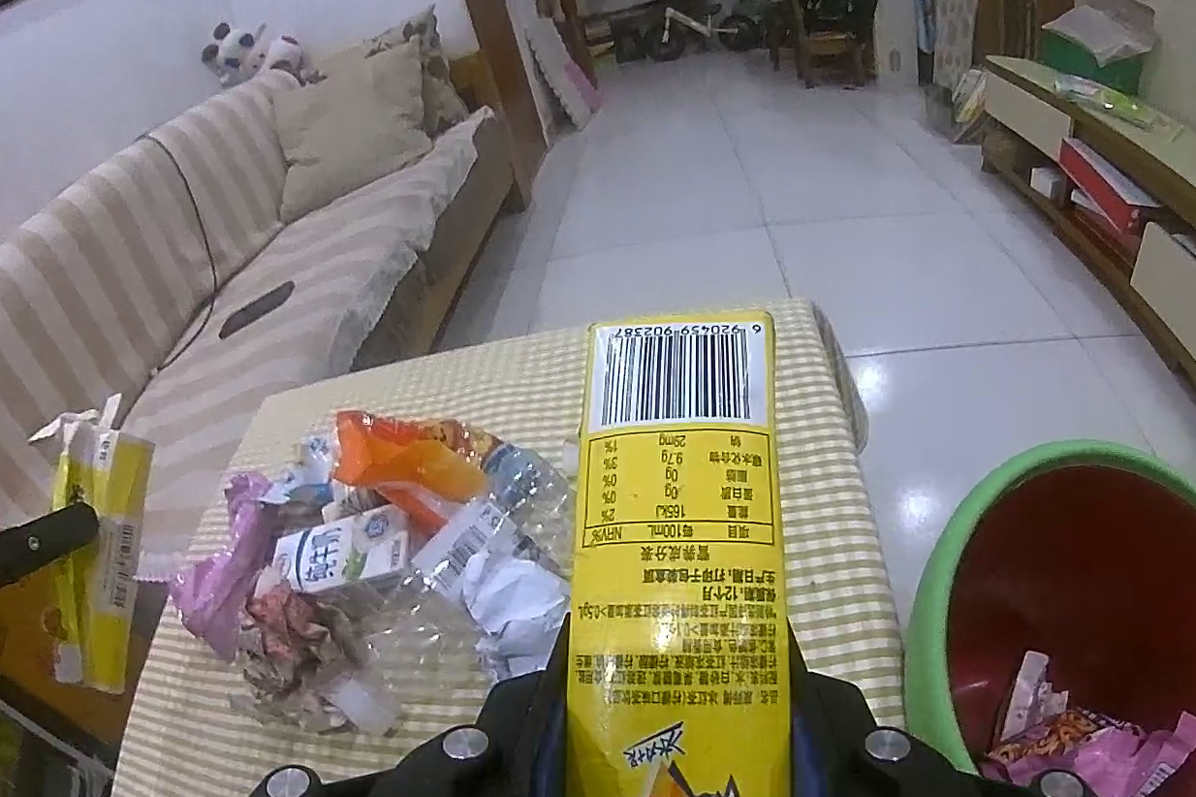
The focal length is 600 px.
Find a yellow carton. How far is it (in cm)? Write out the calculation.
Location: (679, 675)
Endpoints: (569, 670), (787, 670)
Size in pixels = 787 − 569 = 218 px
Actual size ≈ 3.5 cm
Depth = focal length × actual size ÷ size in pixels = 600 × 3.5 ÷ 218 = 9.6 cm
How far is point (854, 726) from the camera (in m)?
0.085
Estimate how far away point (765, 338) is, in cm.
11.2
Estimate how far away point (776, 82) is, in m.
2.536
